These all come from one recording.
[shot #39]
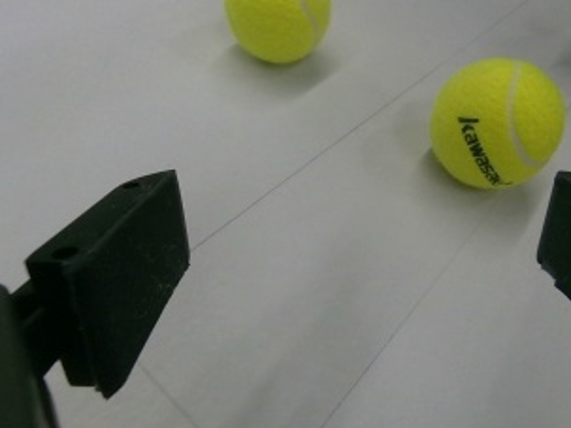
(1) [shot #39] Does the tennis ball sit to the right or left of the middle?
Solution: Right.
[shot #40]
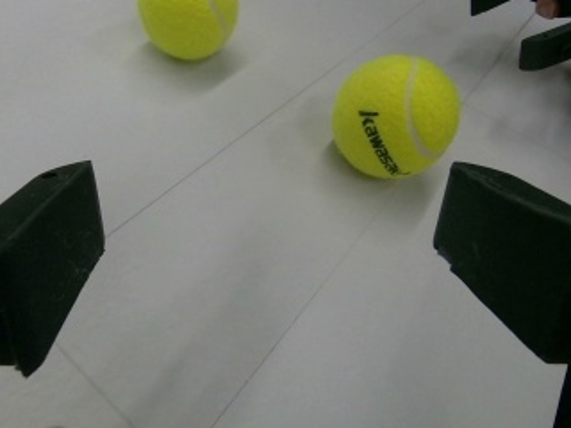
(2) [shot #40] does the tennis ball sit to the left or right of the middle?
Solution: Right.
